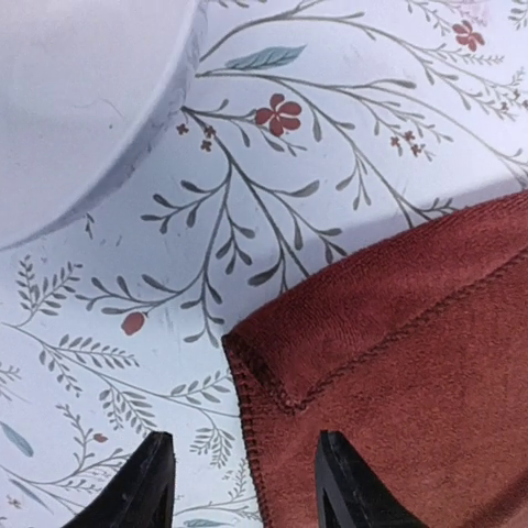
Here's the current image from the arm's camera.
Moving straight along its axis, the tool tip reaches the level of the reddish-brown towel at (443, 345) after 1.7 inches.
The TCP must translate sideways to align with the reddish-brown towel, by 3.1 inches to the right.
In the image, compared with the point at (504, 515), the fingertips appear higher.
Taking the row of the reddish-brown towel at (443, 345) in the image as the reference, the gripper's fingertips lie below it.
